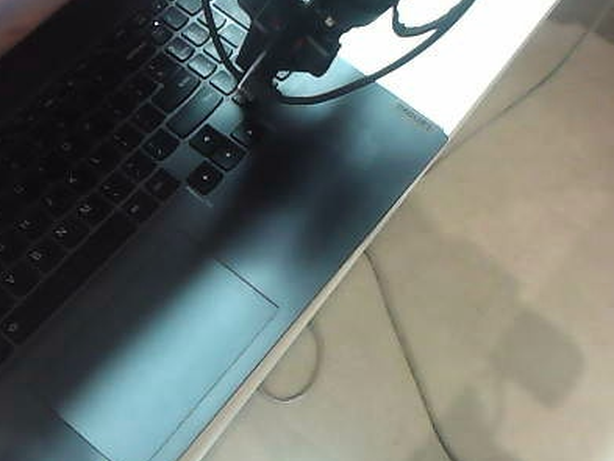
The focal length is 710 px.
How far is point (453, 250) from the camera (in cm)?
126.9
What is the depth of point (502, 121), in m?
1.369
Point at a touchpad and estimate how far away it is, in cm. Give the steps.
Pixel: (147, 344)
Edges: (72, 427), (215, 261)
Size in pixels = √((215 - 72)² + (427 - 261)²) = 219 px
Physical size ≈ 11.8 cm
Depth = focal length · physical size / size in pixels = 710 · 11.8 / 219 = 38.3 cm
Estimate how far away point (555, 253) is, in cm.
128.0
